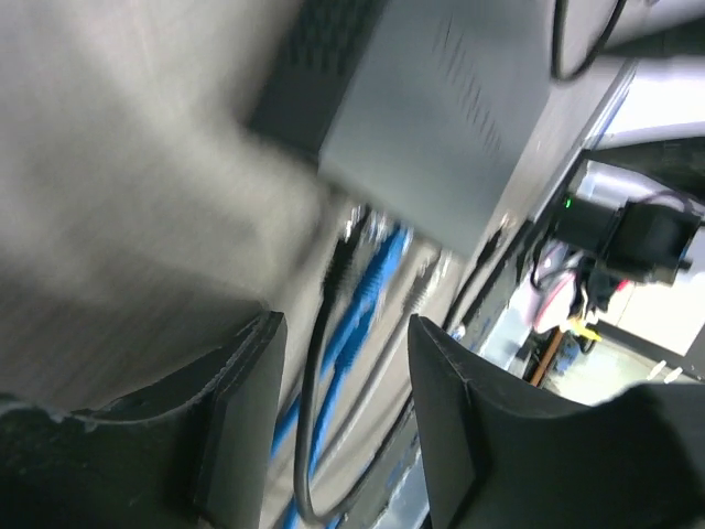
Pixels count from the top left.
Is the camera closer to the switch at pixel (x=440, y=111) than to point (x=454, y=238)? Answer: yes
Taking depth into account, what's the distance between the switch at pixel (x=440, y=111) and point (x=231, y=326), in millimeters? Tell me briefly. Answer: Around 95 mm.
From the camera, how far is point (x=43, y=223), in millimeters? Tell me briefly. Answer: The depth is 81 mm.
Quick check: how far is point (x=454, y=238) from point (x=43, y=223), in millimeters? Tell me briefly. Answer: Looks like 159 mm.
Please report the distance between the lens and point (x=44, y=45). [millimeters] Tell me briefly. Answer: Somewhere near 70 mm.
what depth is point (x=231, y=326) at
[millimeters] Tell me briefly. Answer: The camera is 138 mm from point (x=231, y=326).
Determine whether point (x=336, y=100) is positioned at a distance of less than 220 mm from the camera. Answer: yes
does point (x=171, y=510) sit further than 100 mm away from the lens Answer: no
